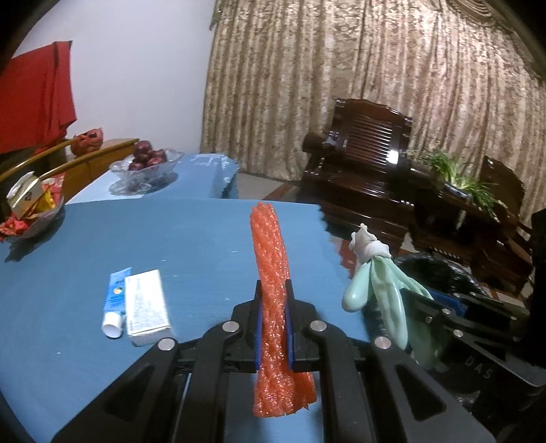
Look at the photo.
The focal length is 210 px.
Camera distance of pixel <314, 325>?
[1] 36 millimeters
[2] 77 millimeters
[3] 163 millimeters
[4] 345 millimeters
2
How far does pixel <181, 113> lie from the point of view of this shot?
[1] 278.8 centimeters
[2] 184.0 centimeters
2
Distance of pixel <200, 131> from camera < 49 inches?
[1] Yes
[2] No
2
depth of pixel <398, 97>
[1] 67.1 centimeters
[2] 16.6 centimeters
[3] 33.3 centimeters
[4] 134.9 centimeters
4
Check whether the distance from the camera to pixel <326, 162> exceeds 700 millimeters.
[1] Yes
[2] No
1
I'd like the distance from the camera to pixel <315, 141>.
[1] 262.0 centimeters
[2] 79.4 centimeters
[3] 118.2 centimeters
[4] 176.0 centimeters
3
